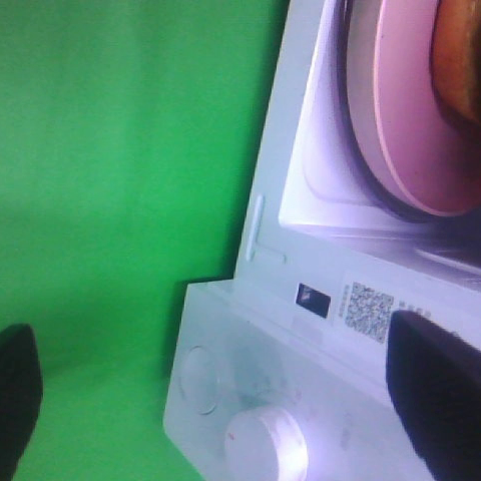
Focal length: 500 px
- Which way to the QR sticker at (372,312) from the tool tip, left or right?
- Pretty sure it's right.
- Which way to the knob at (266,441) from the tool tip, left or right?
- Pretty sure it's right.
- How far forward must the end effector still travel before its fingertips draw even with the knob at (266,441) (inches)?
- Around 2.6 in forward.
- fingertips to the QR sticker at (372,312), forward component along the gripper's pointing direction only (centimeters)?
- Approx. 6.9 cm.
